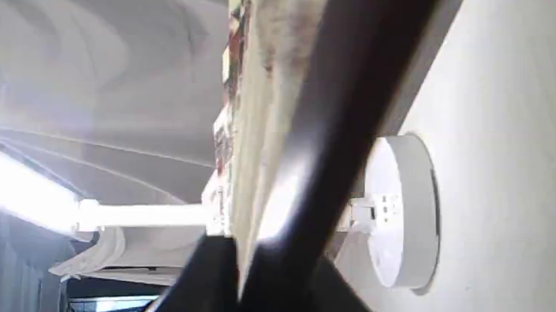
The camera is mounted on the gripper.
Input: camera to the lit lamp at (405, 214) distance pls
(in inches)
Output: 22.4 inches
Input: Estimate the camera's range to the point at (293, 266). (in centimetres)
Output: 8.6 centimetres
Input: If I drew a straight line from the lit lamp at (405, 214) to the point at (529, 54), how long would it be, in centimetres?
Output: 19.2 centimetres
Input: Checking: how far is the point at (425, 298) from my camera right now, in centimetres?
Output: 59.1 centimetres
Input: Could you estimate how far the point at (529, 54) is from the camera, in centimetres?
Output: 42.1 centimetres
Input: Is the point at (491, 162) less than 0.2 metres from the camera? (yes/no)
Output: No
